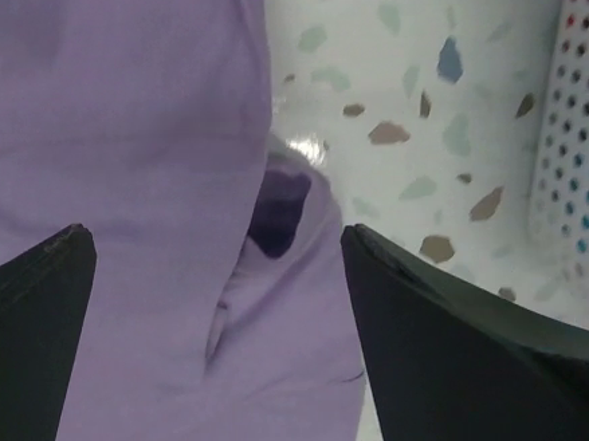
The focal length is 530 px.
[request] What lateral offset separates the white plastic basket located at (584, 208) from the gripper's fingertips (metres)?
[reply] right by 0.154
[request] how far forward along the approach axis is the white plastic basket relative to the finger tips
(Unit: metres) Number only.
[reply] 0.047
